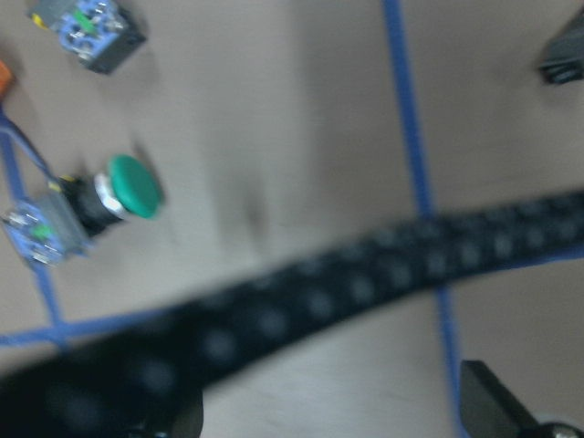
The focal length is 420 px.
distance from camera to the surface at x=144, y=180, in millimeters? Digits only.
246
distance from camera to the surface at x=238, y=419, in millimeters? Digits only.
277
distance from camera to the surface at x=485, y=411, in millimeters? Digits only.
124
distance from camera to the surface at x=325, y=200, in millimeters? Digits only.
256
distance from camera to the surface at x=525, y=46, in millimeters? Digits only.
240
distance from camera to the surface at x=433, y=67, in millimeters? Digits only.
244
